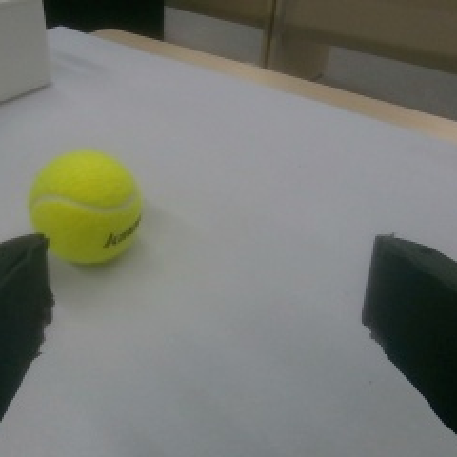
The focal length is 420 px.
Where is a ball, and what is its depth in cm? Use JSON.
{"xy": [86, 206], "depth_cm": 22.0}
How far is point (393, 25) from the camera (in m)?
1.44
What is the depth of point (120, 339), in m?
0.22
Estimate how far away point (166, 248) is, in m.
0.27
